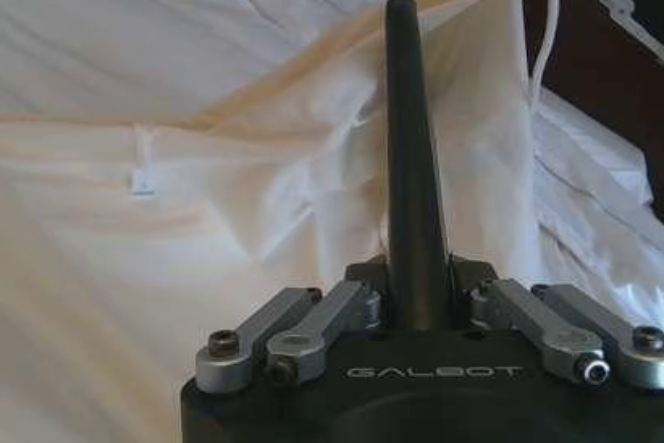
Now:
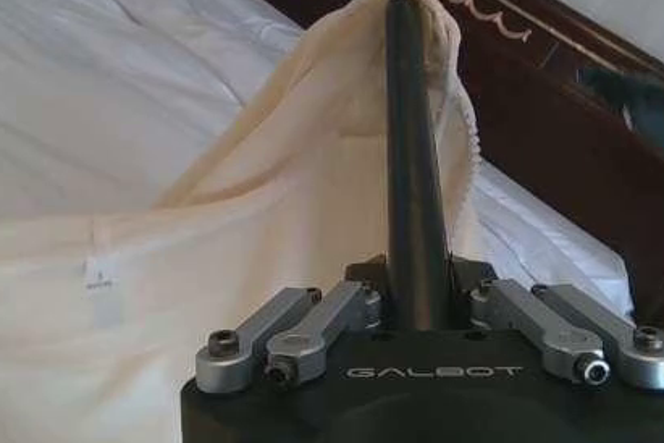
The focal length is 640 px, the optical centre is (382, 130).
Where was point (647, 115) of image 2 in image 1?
moved
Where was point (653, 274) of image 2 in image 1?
out of view
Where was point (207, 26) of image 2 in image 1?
out of view
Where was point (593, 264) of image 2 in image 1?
[612, 157]
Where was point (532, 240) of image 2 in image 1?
[548, 134]
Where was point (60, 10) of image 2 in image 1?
out of view
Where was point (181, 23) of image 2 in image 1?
out of view
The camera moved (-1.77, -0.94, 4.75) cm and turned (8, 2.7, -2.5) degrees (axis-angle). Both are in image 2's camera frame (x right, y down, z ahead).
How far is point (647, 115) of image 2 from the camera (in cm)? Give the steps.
Same point in image 1: it moved, so can't triangulate
Depth ≈ 28.5 cm
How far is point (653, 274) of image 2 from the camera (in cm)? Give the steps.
Same point in image 1: out of view, so can't triangulate
Depth ≈ 178.9 cm
